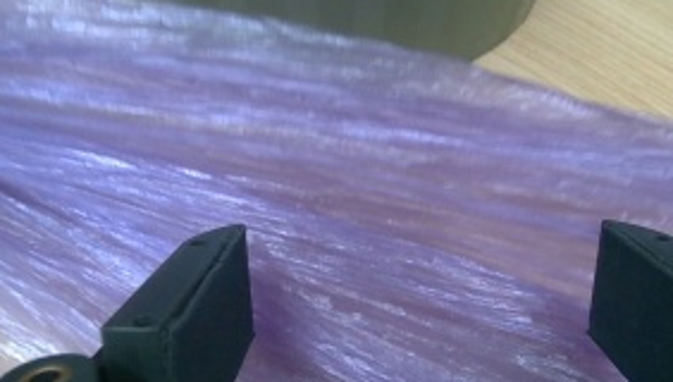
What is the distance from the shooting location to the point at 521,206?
13.2 cm

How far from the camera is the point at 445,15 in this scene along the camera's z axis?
142mm

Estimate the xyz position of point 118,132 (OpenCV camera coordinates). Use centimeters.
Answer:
(-6.0, -1.6, 14.8)

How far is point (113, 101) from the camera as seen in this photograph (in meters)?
0.154

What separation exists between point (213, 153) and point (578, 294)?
0.328 ft

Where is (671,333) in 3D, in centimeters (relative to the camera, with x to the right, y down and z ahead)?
(4.8, 2.0, 7.0)

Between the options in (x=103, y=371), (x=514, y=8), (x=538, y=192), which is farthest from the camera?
(x=514, y=8)

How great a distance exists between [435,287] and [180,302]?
6.6cm

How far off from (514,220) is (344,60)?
0.066m

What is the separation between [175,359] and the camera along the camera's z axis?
0.209 feet

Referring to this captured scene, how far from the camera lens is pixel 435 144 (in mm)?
144

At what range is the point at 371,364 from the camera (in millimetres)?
108

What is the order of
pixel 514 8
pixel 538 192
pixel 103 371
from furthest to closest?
1. pixel 514 8
2. pixel 538 192
3. pixel 103 371

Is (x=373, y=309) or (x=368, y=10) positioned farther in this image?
(x=368, y=10)

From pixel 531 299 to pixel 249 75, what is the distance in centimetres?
9.9

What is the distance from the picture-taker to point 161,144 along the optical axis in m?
0.146

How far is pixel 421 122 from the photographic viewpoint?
149 millimetres

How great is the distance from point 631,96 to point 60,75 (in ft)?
0.562

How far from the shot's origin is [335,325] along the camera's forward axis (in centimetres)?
11.4

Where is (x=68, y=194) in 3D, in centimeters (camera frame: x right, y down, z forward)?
(-6.8, 0.1, 13.6)

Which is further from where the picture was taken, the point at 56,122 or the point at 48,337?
the point at 56,122

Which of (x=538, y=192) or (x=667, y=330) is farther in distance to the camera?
(x=538, y=192)

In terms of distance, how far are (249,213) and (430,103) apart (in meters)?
0.062
